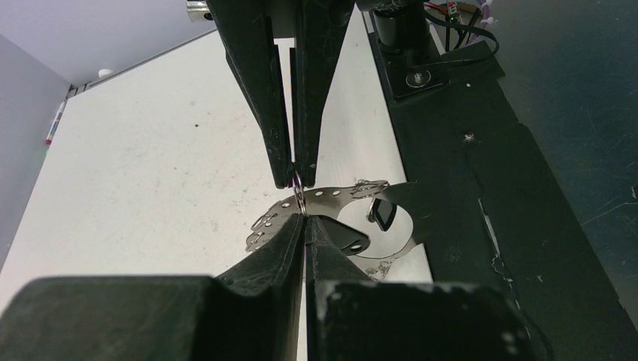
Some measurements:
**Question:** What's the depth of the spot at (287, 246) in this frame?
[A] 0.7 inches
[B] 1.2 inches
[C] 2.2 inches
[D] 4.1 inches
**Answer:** [D] 4.1 inches

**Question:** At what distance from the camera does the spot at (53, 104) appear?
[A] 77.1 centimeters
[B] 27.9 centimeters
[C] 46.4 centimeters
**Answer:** [A] 77.1 centimeters

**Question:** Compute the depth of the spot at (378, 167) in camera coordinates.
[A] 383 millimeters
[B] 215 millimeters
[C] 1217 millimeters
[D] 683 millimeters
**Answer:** [A] 383 millimeters

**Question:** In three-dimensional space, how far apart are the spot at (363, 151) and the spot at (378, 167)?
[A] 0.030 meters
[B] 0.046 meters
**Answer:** [A] 0.030 meters

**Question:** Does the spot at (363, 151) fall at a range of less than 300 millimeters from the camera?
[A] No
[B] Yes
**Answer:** [A] No

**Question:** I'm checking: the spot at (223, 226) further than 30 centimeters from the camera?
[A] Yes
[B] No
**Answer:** [A] Yes

